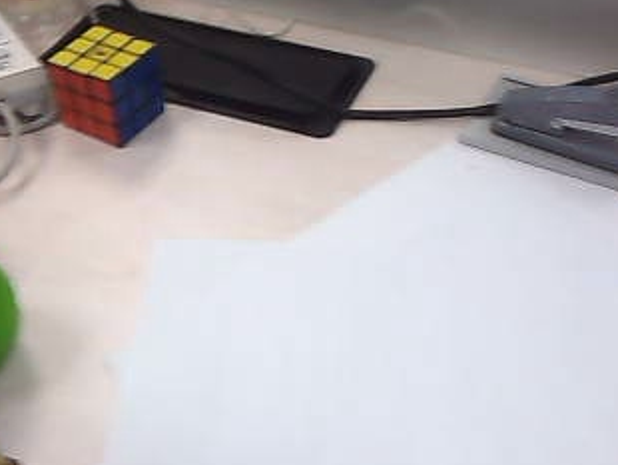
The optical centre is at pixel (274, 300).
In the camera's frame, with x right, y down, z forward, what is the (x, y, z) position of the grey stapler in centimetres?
(22.9, -11.8, 62.6)
